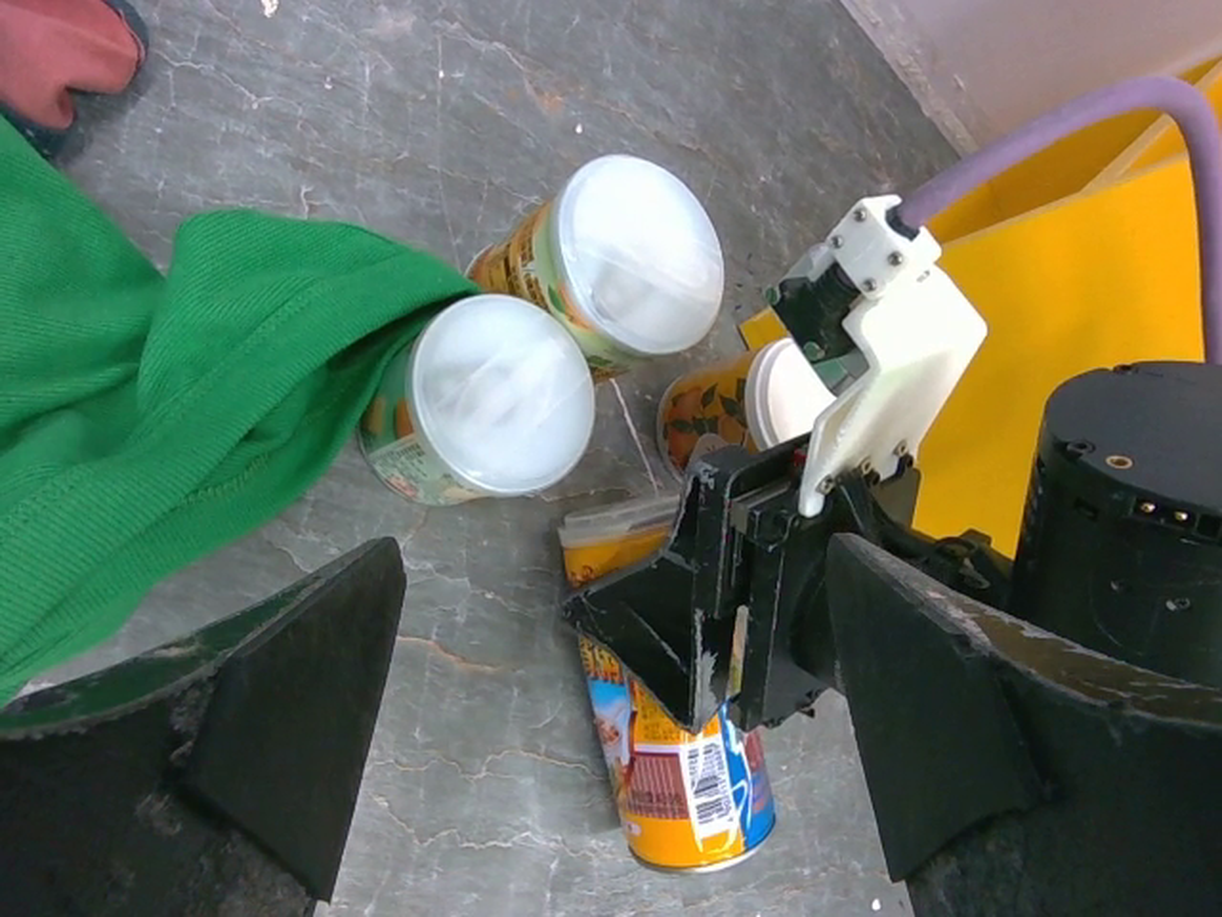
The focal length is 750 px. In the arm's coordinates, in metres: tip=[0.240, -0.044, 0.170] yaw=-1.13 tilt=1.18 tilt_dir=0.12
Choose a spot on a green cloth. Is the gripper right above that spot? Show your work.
Green cloth: pixel (176, 405)
Going straight down, the gripper lands at: (354, 578)
Offset right in the image ≈ -0.067 m
Offset up in the image ≈ 0.048 m
Image right, in the arm's axes = (cos(yaw), sin(yaw)) = (cos(-1.13), sin(-1.13)) = (0.427, -0.904)
Image up, in the arm's axes = (-sin(yaw), cos(yaw)) = (0.904, 0.427)
Move = offset right · image right + offset up · image up = -0.067 · (0.427, -0.904) + 0.048 · (0.904, 0.427) = (0.015, 0.081) m
New position = tip + move = (0.240, -0.044) + (0.015, 0.081) = (0.255, 0.037) m
Distance to move = √(0.015² + 0.081²) = 0.082 m
Lined up (within 0.02 m)? 0.082 ≥ 0.02, so no
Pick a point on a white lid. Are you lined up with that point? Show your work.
White lid: pixel (638, 247)
Going straight down, the gripper lands at: (354, 578)
Offset right in the image ≈ 0.069 m
Offset up in the image ≈ 0.118 m
Image right, in the arm's axes = (cos(yaw), sin(yaw)) = (cos(-1.13), sin(-1.13)) = (0.427, -0.904)
Image up, in the arm's axes = (-sin(yaw), cos(yaw)) = (0.904, 0.427)
Move = offset right · image right + offset up · image up = 0.069 · (0.427, -0.904) + 0.118 · (0.904, 0.427) = (0.136, -0.012) m
New position = tip + move = (0.240, -0.044) + (0.136, -0.012) = (0.376, -0.056) m
Distance to move = √(0.136² + (-0.012)²) = 0.137 m
Lined up (within 0.02 m)? 0.137 ≥ 0.02, so no
